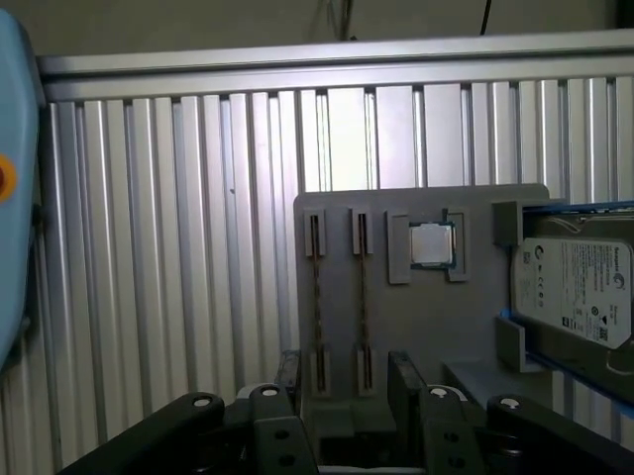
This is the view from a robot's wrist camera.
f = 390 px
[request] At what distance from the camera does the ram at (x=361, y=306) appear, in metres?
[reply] 0.315
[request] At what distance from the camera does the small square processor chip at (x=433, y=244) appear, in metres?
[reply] 0.306
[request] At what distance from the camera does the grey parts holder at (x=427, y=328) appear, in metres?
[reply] 0.316
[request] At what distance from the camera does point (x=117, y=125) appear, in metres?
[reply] 0.318
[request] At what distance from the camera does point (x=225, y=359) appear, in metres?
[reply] 0.324
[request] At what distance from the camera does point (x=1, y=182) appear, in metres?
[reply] 0.278
